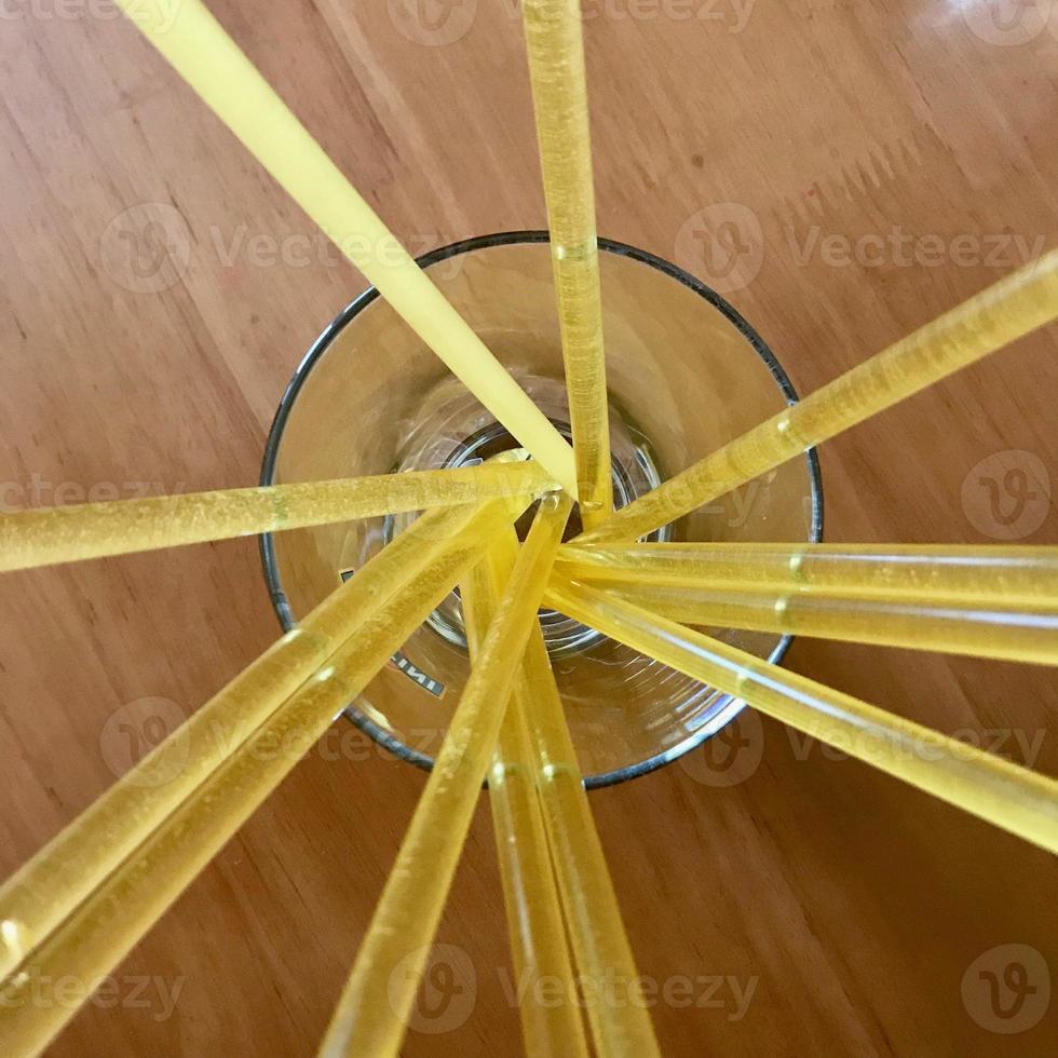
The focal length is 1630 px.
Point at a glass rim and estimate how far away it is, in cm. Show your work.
Location: (488, 243)
Endpoints: (289, 381), (790, 636)
Apparent span = sqrt((790 - 289)**2 + (636 - 381)**2) = 562 px
Physical span ~ 7.9 cm
Distance from the camera = focal length * physical span / apparent span = 1630 * 7.9 / 562 = 22.9 cm
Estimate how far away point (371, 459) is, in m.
0.251
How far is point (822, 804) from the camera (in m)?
0.263
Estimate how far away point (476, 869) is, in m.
0.262
